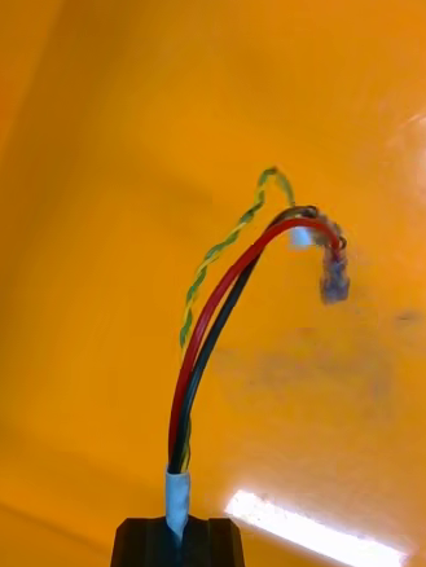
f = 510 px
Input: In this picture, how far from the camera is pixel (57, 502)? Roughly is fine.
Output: about 22 cm
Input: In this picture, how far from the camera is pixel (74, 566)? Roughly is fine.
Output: about 21 cm
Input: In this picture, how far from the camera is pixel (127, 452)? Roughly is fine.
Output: about 21 cm
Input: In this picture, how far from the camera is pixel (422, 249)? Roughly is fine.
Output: about 20 cm
